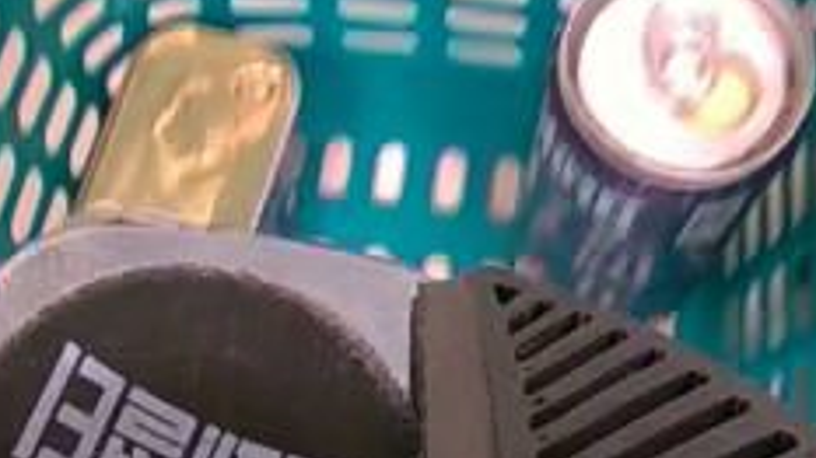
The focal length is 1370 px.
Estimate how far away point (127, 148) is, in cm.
42.0
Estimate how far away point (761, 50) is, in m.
0.298
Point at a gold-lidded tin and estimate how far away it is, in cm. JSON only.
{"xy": [201, 131], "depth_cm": 41.9}
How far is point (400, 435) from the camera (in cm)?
10.7
